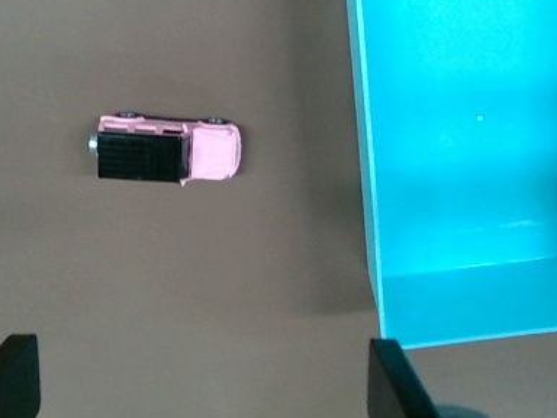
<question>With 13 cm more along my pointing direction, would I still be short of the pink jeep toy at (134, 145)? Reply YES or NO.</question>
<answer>YES.</answer>
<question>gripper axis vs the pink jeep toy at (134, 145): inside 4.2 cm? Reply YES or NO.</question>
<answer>NO.</answer>
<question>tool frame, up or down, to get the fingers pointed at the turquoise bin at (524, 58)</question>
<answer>up</answer>
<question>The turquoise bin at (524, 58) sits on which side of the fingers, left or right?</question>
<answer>right</answer>
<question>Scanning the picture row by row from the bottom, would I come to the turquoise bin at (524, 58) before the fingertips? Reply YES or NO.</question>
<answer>NO.</answer>
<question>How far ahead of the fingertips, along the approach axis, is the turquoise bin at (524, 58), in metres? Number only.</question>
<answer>0.330</answer>
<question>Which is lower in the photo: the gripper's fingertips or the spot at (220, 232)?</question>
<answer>The gripper's fingertips.</answer>
